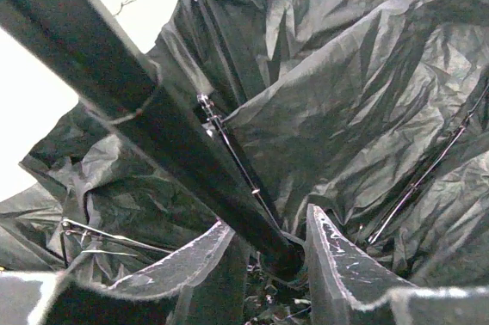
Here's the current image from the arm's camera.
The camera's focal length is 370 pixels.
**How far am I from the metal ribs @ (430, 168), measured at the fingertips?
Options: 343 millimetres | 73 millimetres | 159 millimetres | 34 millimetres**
159 millimetres

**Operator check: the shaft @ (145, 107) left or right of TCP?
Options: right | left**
left

